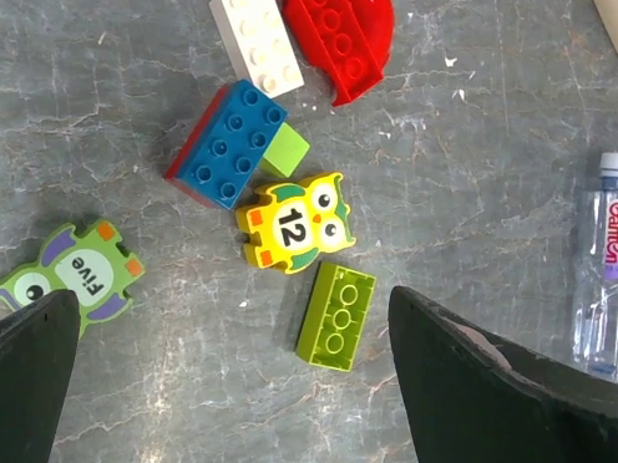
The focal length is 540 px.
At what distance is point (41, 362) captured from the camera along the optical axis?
0.369 ft

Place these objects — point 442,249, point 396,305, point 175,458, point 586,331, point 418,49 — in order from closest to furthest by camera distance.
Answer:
point 396,305, point 175,458, point 418,49, point 442,249, point 586,331

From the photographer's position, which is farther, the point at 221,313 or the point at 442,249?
the point at 442,249

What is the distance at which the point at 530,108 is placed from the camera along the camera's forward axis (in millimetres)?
445

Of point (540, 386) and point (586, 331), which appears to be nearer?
point (540, 386)

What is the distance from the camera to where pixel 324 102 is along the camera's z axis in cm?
35.1

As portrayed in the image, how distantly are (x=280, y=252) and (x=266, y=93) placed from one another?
0.09 meters

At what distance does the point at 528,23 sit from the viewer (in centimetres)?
43.5

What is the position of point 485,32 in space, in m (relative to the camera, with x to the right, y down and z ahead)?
(0.128, -0.146, 0.414)

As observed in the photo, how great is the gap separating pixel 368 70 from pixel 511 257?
202mm

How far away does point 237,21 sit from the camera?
11.70 inches

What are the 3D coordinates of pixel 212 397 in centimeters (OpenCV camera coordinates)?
(-6.0, 10.3, 32.9)

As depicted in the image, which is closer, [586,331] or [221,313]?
[221,313]

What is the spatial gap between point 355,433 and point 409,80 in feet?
0.82

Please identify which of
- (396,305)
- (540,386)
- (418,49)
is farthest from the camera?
(418,49)

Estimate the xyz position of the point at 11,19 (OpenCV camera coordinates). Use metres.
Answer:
(-0.151, -0.108, 0.255)

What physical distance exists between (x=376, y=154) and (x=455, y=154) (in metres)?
0.07

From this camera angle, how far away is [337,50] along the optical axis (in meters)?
0.33

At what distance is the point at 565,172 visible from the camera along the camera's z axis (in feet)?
1.55

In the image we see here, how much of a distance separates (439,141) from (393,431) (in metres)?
0.21

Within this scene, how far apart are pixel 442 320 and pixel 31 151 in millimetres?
236

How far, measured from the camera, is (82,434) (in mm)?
291

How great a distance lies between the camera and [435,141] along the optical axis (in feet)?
1.31
